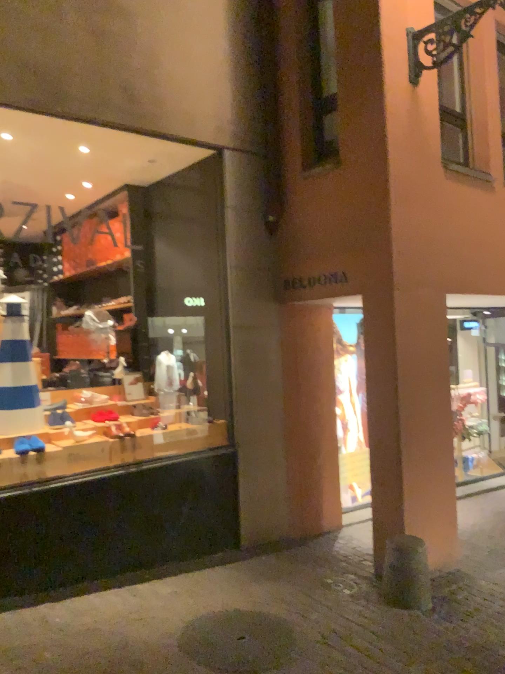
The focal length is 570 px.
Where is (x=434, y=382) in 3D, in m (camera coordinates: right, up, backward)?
(1.40, -0.40, -4.34)

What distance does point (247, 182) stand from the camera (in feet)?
16.2

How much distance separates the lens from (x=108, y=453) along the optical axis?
13.5 ft

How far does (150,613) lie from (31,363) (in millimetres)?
2127

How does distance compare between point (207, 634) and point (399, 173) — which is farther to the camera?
point (399, 173)

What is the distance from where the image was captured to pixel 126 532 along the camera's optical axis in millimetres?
4141

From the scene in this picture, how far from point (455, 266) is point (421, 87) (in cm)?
144

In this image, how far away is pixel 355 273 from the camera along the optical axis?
429cm

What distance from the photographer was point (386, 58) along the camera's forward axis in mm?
4238

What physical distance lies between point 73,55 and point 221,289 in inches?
79.5

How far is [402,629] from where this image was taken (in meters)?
3.39

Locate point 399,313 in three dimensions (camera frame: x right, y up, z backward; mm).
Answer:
(1129, 124, -4309)

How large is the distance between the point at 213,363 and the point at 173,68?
2.37 metres

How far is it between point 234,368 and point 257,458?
0.80 metres

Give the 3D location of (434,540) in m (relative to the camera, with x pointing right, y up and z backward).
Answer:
(1.41, -1.62, -4.37)

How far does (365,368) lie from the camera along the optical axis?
13.8 feet

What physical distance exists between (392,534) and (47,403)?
2.81m

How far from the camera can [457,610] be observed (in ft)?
12.0

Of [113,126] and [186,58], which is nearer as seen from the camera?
[113,126]

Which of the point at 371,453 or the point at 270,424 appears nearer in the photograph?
the point at 371,453

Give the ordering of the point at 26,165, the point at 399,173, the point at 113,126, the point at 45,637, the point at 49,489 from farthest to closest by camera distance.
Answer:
the point at 26,165 → the point at 399,173 → the point at 113,126 → the point at 49,489 → the point at 45,637

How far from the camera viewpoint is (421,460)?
171 inches

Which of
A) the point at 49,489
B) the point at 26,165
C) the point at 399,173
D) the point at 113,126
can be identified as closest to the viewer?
the point at 49,489
